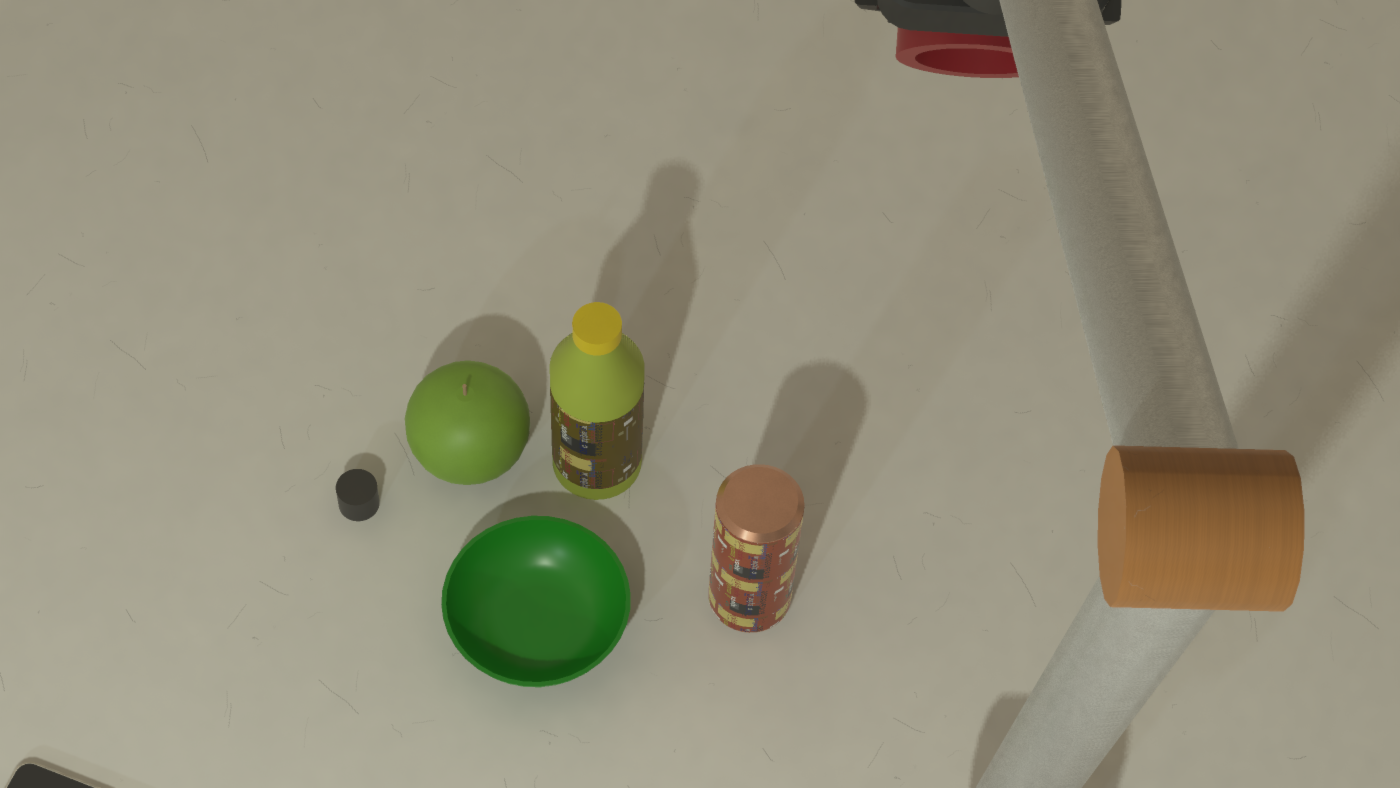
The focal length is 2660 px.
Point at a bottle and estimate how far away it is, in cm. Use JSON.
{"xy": [597, 405], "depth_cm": 163.3}
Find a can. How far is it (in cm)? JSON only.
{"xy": [755, 547], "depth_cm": 158.6}
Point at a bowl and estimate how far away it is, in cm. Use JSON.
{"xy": [536, 601], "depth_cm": 169.5}
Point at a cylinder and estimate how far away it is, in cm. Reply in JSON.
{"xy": [357, 495], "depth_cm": 170.8}
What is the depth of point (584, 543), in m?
1.693
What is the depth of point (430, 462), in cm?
169.8
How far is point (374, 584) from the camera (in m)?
1.702
